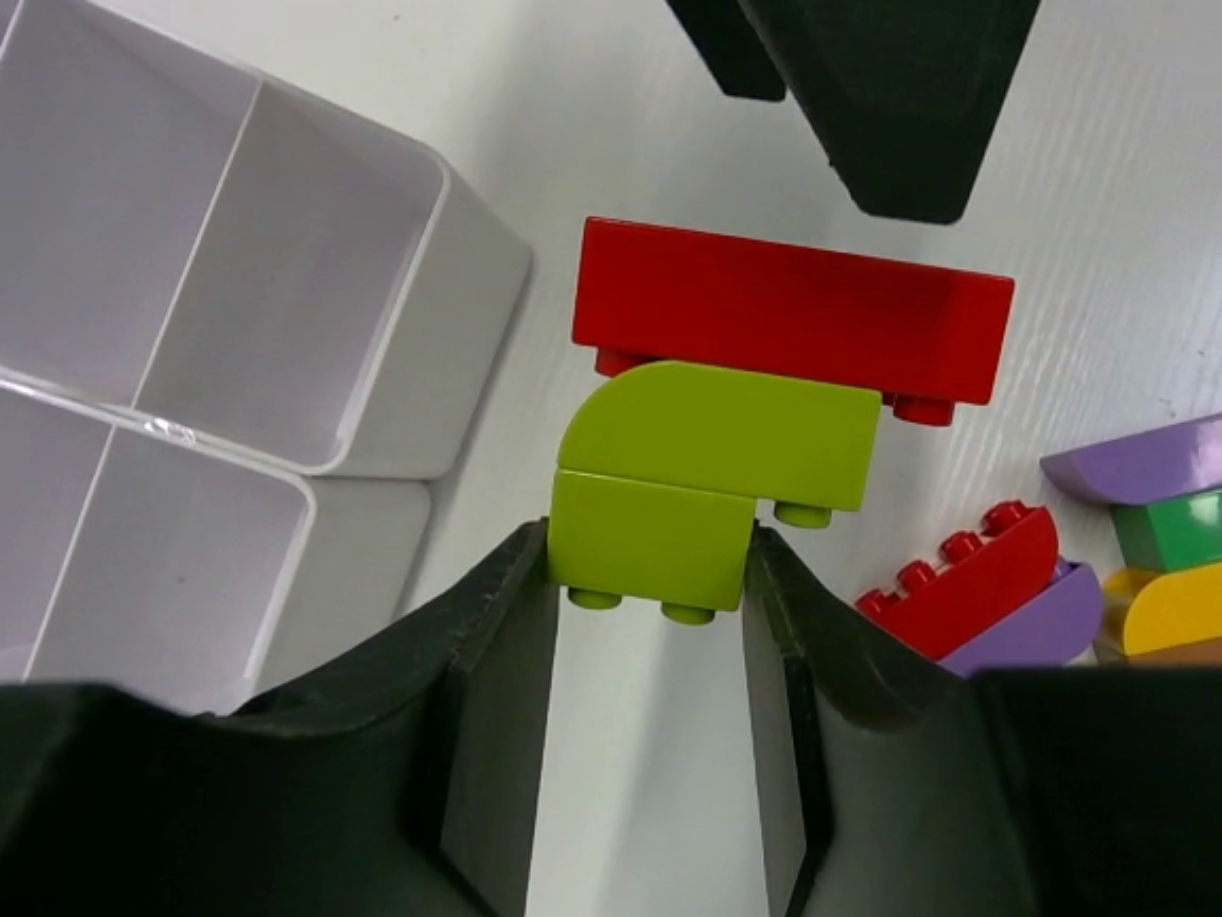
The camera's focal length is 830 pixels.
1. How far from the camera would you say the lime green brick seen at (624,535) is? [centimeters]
around 13.0 centimeters
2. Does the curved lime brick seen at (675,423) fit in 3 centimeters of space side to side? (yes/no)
yes
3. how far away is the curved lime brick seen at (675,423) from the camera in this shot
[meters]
around 0.126 meters
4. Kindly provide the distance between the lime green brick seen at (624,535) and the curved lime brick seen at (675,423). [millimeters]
around 20 millimeters
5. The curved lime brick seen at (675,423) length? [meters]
around 0.045 meters
